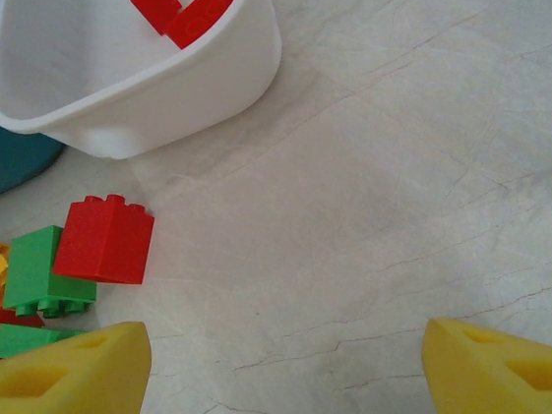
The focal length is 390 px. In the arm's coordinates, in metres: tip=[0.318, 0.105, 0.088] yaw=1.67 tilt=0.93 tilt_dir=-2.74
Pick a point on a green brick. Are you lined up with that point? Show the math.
Green brick: pixel (37, 273)
Going straight down, the gripper lands at: (353, 349)
Offset right in the image ~ -0.153 m
Offset up in the image ~ 0.038 m
Image right, in the arm's axes = (cos(yaw), sin(yaw)) = (cos(1.67), sin(1.67)) = (-0.099, 0.995)
Image up, in the arm's axes = (-sin(yaw), cos(yaw)) = (-0.995, -0.099)
Move = offset right * image right + offset up * image up = -0.153 * (-0.099, 0.995) + 0.038 * (-0.995, -0.099) = (-0.023, -0.156) m
Goal = tip + move = (0.318, 0.105) + (-0.023, -0.156) = (0.295, -0.051) m
Length of the move = sqrt((-0.023)**2 + (-0.156)**2) = 0.158 m
Lined up (within 0.02 m)? 0.158 >= 0.02, so no
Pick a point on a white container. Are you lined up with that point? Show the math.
White container: pixel (164, 86)
Going straight down, the gripper lands at: (353, 349)
Offset right in the image ~ -0.063 m
Offset up in the image ~ 0.110 m
Image right, in the arm's axes = (cos(yaw), sin(yaw)) = (cos(1.67), sin(1.67)) = (-0.099, 0.995)
Image up, in the arm's axes = (-sin(yaw), cos(yaw)) = (-0.995, -0.099)
Move = offset right * image right + offset up * image up = -0.063 * (-0.099, 0.995) + 0.110 * (-0.995, -0.099) = (-0.103, -0.074) m
Goal = tip + move = (0.318, 0.105) + (-0.103, -0.074) = (0.215, 0.031) m
Length of the move = sqrt((-0.103)**2 + (-0.074)**2) = 0.127 m
Lined up (within 0.02 m)? 0.127 >= 0.02, so no
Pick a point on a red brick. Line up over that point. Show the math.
Red brick: pixel (104, 238)
Going straight down, the gripper lands at: (353, 349)
Offset right in the image ~ -0.110 m
Offset up in the image ~ 0.052 m
Image right, in the arm's axes = (cos(yaw), sin(yaw)) = (cos(1.67), sin(1.67)) = (-0.099, 0.995)
Image up, in the arm's axes = (-sin(yaw), cos(yaw)) = (-0.995, -0.099)
Move = offset right * image right + offset up * image up = -0.110 * (-0.099, 0.995) + 0.052 * (-0.995, -0.099) = (-0.041, -0.115) m
Goal = tip + move = (0.318, 0.105) + (-0.041, -0.115) = (0.277, -0.010) m
Length of the move = sqrt((-0.041)**2 + (-0.115)**2) = 0.122 m
Lined up already (within 0.02 m)? 0.122 >= 0.02, so no
